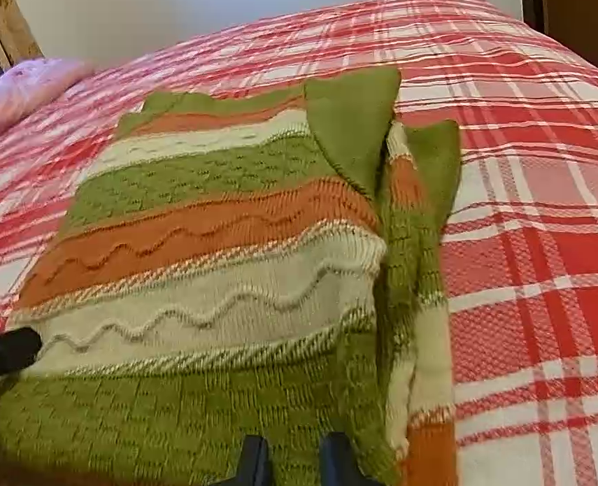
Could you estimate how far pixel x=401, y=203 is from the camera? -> 16.6 cm
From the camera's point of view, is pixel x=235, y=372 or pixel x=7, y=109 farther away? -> pixel x=7, y=109
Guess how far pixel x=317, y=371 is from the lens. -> 12.0 cm
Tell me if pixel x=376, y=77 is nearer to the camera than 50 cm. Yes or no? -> yes
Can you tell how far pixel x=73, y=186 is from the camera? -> 40.6 cm
